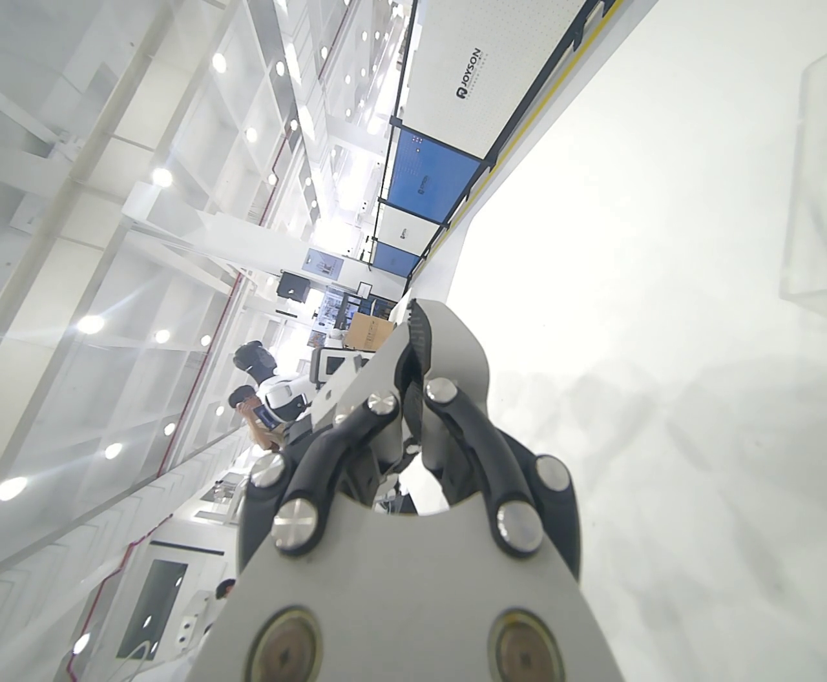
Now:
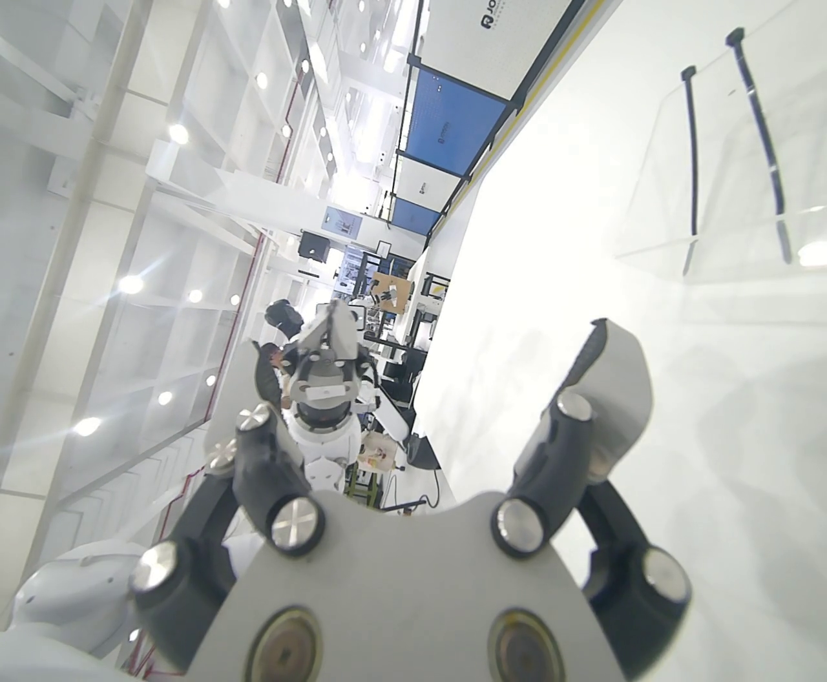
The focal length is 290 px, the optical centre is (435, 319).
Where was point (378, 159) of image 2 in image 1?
[360, 207]
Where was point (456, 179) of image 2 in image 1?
[435, 226]
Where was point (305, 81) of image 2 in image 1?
[293, 137]
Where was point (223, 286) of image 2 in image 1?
[194, 326]
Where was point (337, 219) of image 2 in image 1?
[319, 261]
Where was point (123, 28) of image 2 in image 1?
[115, 80]
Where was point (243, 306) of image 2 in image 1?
[214, 347]
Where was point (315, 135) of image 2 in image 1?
[300, 184]
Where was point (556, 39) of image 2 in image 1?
[524, 109]
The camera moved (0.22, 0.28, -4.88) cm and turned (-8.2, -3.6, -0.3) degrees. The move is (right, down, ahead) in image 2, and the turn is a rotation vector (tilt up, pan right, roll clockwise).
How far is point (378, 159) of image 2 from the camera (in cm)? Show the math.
Same point in image 1: (360, 207)
Lens distortion: small
Corrected for the turn = (360, 207) rotated by (8.2, 3.6, 0.3) degrees = (375, 158)
Disparity in x = 375 - 378 = -3 px, too small to triangulate
Depth: about 498.9 cm
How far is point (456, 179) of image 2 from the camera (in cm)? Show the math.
Same point in image 1: (435, 226)
Lens distortion: small
Corrected for the turn = (435, 226) rotated by (8.2, 3.6, 0.3) degrees = (454, 177)
Disparity in x = 454 - 456 = -2 px, too small to triangulate
Depth: about 356.3 cm
